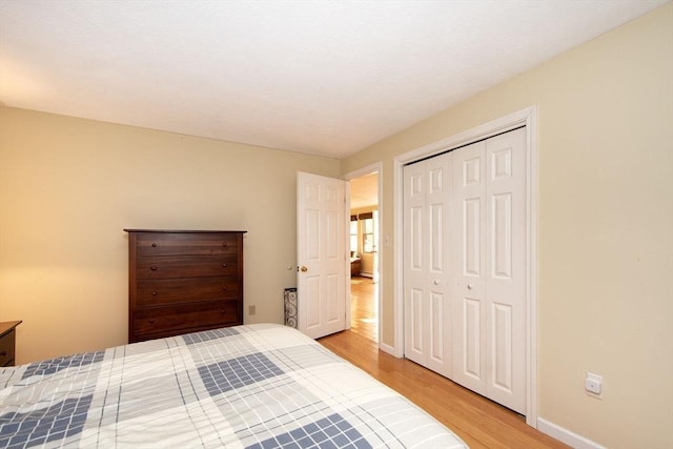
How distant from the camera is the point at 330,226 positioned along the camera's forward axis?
3.86m

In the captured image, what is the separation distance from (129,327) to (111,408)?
5.83 ft

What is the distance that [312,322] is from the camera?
3.62 meters

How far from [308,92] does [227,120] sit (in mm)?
1035

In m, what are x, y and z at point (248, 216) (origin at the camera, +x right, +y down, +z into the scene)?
(-1.10, -0.11, 3.63)

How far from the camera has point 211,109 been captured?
2648 millimetres

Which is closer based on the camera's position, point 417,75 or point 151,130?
point 417,75

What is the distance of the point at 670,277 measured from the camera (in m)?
1.43

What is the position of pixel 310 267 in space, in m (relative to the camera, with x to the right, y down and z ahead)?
(-0.32, 0.54, 3.62)

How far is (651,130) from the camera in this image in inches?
59.0

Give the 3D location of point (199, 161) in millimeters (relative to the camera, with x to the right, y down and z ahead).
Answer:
(-1585, -729, 3346)

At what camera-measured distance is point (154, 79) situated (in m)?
2.12

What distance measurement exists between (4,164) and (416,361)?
422 centimetres

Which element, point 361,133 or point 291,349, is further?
point 361,133

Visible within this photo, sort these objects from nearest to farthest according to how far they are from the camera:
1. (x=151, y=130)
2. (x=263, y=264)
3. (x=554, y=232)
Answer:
(x=554, y=232) < (x=151, y=130) < (x=263, y=264)

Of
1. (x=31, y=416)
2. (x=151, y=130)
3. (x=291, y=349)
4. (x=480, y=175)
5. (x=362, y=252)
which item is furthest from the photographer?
(x=362, y=252)

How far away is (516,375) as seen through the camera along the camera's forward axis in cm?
208

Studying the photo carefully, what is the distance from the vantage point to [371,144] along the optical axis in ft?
11.9

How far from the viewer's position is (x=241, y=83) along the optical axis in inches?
86.1

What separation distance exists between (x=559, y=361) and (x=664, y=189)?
3.71 ft

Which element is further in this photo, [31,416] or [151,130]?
[151,130]

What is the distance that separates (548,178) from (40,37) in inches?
126

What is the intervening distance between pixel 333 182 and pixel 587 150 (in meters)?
2.68
